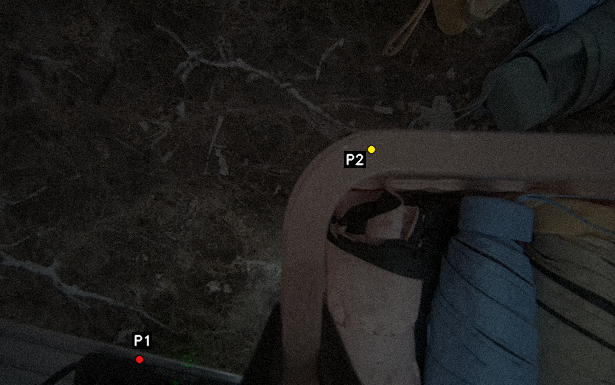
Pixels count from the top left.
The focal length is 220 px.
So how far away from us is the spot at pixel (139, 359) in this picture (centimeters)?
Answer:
approximately 22.3 cm
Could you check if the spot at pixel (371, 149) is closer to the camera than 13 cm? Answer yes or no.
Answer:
yes
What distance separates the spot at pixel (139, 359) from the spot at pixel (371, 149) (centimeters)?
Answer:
approximately 30.3 cm
